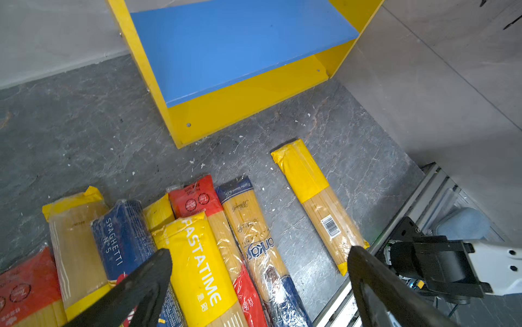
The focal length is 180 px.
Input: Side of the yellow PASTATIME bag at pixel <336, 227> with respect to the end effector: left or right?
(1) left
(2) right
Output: (2)
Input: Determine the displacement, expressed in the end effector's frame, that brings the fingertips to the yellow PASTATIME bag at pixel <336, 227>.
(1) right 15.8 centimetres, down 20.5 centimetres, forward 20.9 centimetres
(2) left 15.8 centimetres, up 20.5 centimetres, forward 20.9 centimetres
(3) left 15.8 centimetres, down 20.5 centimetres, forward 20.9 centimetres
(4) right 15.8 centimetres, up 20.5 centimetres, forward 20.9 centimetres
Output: (1)
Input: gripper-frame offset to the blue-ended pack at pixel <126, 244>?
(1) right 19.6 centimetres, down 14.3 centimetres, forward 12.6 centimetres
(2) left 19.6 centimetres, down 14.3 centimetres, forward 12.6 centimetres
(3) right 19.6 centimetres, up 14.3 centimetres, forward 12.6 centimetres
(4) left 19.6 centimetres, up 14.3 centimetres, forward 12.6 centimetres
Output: (2)
